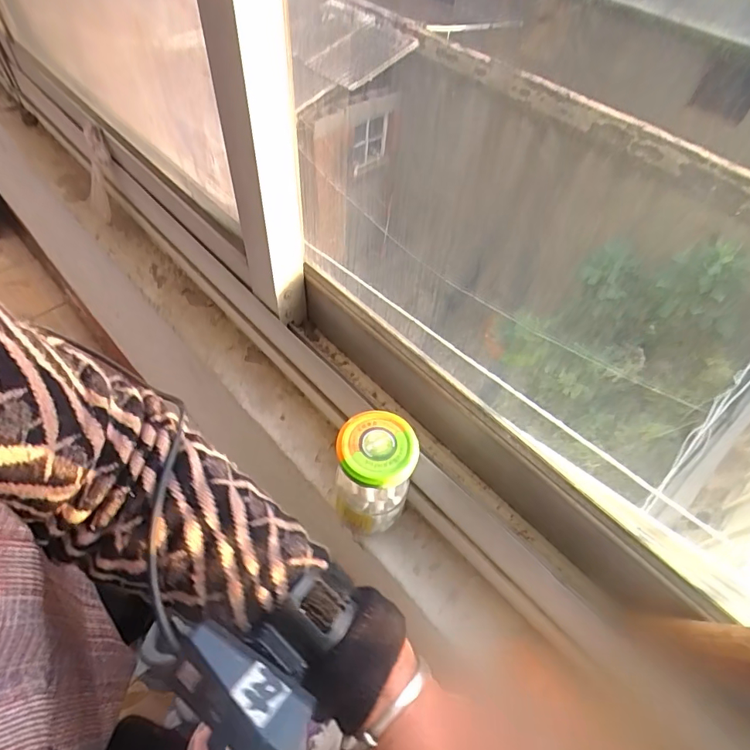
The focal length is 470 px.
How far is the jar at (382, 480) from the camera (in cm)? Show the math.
Opposite edges: (371, 409), (370, 535)
Real size ≈ 10.1 cm
Size in pixels = √((371 − 370)² + (535 − 409)²) = 126 px
Distance = focal length × real size / size in pixels = 470 × 10.1 / 126 = 37.7 cm
